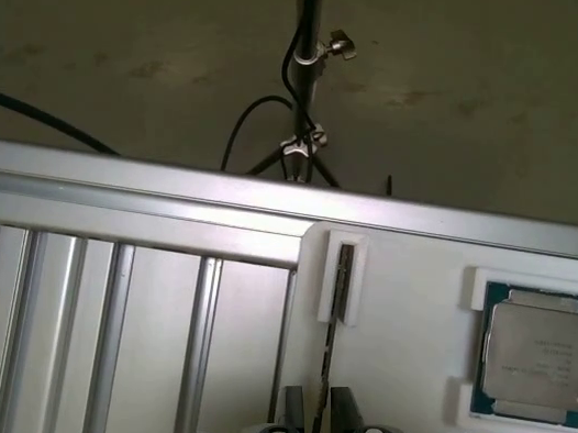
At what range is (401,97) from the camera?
1.110m

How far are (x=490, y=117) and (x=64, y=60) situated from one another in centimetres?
109.1

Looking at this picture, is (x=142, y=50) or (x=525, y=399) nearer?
(x=525, y=399)

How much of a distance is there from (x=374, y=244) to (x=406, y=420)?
75 millimetres

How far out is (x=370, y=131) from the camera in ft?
3.584

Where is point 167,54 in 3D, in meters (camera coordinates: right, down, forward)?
(-0.310, -0.413, 1.120)

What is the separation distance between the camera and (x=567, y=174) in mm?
1085

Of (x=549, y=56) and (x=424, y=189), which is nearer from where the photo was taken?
(x=424, y=189)

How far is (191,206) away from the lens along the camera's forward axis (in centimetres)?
19.6

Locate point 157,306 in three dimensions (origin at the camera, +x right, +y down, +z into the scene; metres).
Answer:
(-0.059, 0.040, 0.191)

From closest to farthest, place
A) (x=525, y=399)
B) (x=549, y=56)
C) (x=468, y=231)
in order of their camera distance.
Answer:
(x=525, y=399) → (x=468, y=231) → (x=549, y=56)

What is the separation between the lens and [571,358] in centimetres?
16.8

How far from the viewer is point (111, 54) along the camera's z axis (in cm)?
111.5

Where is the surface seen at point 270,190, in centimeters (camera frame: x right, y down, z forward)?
(-0.8, -1.1, 19.5)

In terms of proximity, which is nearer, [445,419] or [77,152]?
[445,419]

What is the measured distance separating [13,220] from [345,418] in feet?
0.550

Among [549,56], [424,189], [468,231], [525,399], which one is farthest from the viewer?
[549,56]

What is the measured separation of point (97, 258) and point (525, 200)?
110.6cm

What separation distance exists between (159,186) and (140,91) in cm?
100.6

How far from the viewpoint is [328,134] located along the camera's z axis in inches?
42.90

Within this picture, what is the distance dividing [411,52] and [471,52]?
15.8 cm

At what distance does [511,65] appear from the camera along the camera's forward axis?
113.1 cm

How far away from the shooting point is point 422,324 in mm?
182
